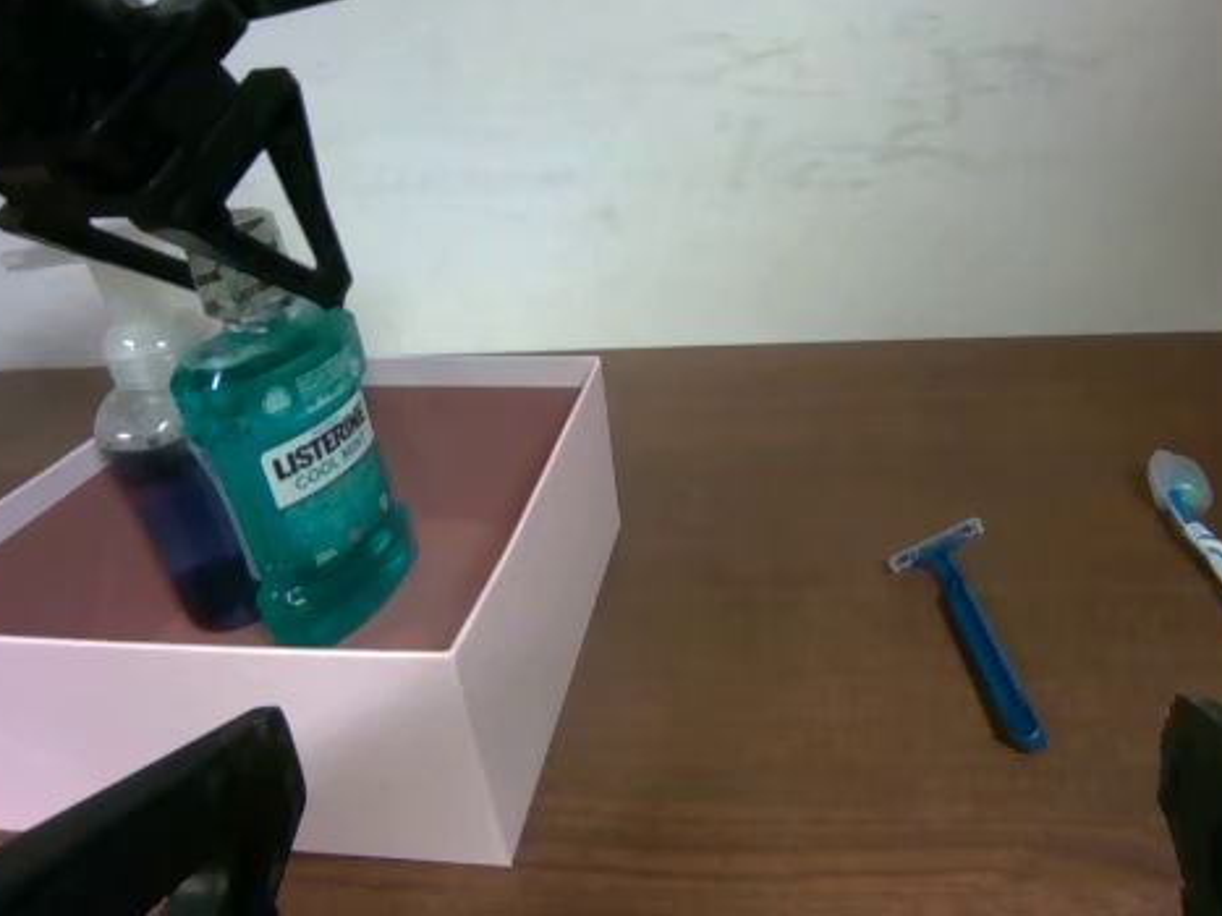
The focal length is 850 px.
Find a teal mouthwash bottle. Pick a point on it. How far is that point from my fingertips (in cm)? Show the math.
Where the fingertips would meet: at (704, 753), depth ≈ 9.5 cm
Teal mouthwash bottle: at (270, 396), depth ≈ 30.2 cm
Forward = object depth - fingertip depth = 30.2 - 9.5 = 20.7 cm
Right of the fingertips ≈ -15.5 cm
Down from the fingertips ≈ -5.1 cm
Total distance = √(forward² + right² + down²) = √(20.7² + (-15.5)² + (-5.1)²) = 26.4 cm
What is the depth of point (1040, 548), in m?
0.399
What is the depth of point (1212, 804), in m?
0.079
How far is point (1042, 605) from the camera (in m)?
0.364
